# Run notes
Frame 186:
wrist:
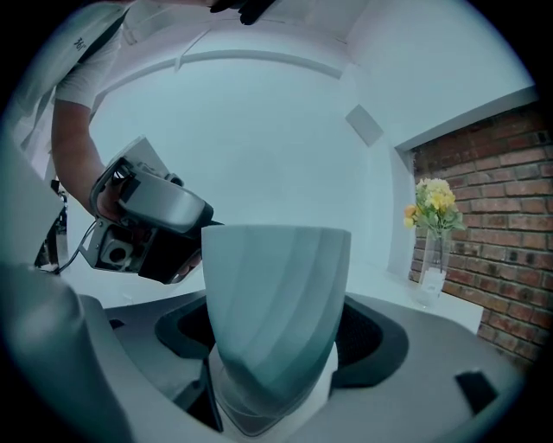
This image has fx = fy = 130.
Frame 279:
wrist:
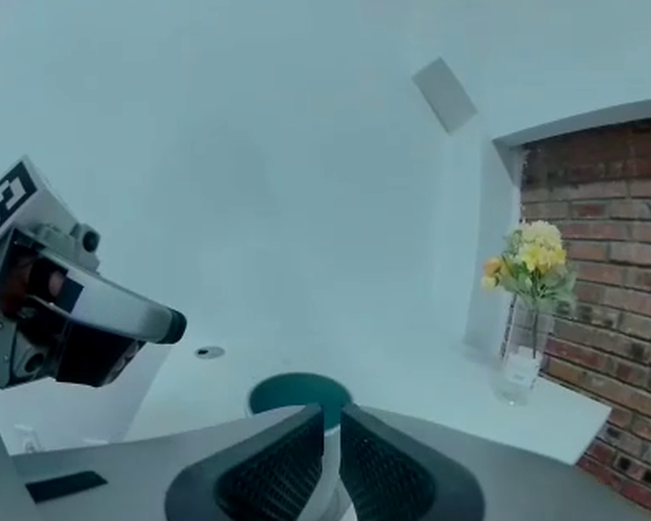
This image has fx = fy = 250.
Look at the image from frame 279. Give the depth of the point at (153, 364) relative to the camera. I'd say 49.7 cm.
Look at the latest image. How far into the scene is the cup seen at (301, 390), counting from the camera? That's 18.9 cm.
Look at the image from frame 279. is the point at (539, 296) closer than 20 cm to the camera no
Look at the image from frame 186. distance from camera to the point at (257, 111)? I'd say 55.8 cm.
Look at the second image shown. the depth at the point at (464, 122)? Looks like 71.0 cm.
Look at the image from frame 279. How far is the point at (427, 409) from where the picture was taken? That's 35.4 cm.
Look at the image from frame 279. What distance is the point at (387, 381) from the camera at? Estimated at 44.8 cm.
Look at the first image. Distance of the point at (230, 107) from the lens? 53.6 cm or so.
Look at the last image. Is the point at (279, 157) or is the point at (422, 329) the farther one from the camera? That would be the point at (422, 329).
